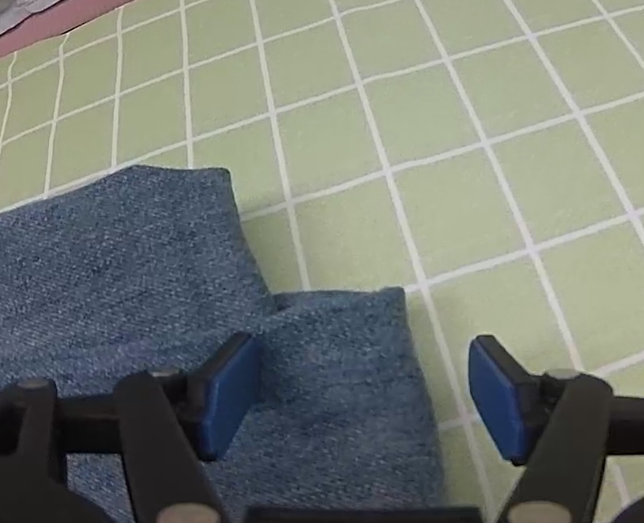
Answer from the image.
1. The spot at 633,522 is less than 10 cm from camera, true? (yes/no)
Yes
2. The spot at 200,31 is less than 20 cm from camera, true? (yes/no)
No
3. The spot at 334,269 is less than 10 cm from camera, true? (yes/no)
No
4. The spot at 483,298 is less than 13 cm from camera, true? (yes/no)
No
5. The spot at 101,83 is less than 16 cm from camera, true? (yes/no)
No
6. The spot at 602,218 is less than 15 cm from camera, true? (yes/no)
No
